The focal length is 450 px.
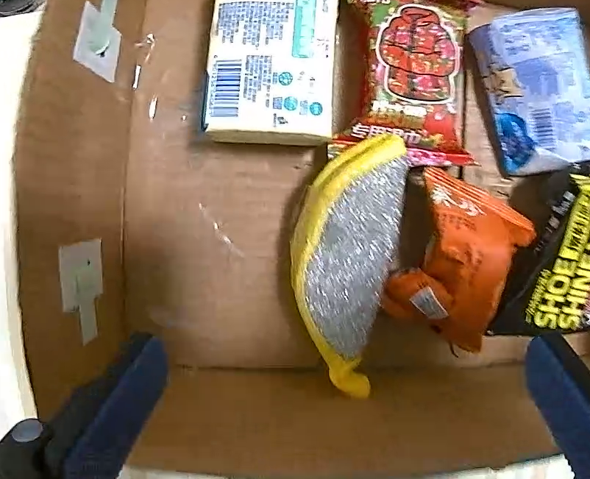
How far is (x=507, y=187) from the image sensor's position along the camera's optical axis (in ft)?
0.86

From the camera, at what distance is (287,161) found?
265mm

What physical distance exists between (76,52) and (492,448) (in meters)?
0.27

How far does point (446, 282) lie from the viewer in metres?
0.23

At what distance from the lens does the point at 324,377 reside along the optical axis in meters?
0.27

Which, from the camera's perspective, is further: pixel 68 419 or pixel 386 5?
pixel 386 5

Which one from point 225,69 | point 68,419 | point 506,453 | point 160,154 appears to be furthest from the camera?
point 160,154

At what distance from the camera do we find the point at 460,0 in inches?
9.38

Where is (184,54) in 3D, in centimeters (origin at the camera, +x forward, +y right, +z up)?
(25.6, -7.2, 11.3)

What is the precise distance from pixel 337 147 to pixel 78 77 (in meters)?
0.14

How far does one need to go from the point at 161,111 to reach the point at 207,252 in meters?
0.09

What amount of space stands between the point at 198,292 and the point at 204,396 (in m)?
0.07

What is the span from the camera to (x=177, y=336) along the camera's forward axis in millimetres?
273

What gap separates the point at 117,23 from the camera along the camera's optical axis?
0.721 feet

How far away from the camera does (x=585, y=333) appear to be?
280 millimetres

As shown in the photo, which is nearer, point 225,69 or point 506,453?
point 506,453

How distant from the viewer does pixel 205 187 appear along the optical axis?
26.5 cm

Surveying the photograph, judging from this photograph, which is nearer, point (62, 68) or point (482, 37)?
point (62, 68)

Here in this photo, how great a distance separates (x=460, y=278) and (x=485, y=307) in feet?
0.07

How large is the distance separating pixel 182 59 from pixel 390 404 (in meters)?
0.24

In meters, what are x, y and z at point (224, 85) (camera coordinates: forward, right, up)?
(0.211, -0.037, 0.076)

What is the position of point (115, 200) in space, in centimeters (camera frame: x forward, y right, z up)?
(25.2, -10.8, 2.1)

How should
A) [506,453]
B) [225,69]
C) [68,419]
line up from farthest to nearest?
[225,69] → [506,453] → [68,419]
